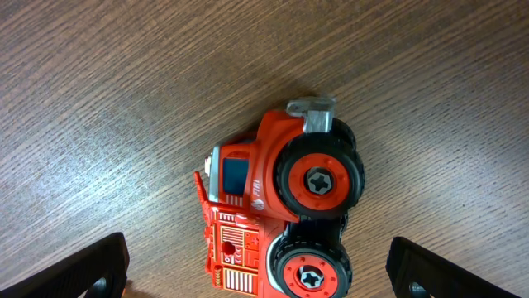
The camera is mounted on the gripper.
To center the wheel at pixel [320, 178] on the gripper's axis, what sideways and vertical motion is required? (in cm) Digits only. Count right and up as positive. +2.1, +2.0
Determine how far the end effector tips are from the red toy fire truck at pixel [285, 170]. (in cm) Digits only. 2.9
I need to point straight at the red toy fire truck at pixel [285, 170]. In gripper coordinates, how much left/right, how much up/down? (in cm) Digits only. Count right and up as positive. +0.9, +2.1
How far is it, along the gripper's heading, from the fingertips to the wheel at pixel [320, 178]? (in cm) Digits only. 1.3
